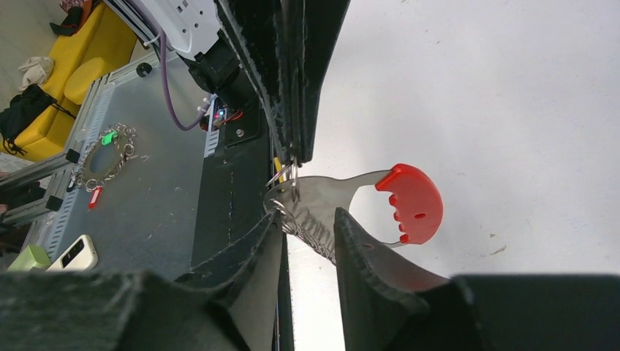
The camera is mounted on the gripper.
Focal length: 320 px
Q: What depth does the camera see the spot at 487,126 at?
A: 385 millimeters
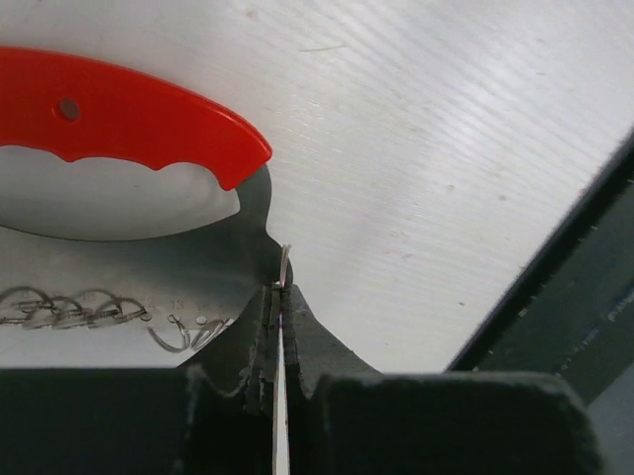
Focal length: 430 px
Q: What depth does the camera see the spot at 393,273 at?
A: 196 millimeters
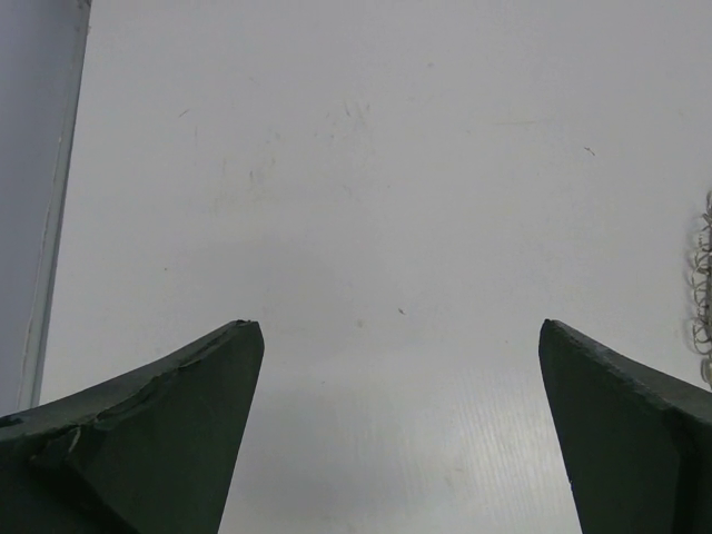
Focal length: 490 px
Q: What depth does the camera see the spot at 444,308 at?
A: 398 millimeters
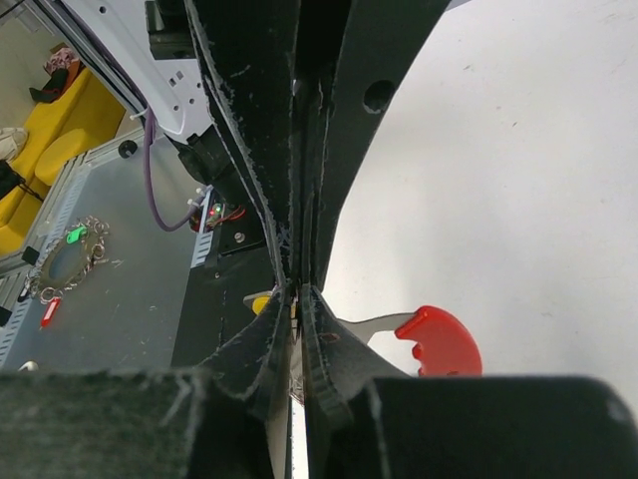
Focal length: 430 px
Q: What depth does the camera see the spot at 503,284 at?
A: 381 millimeters
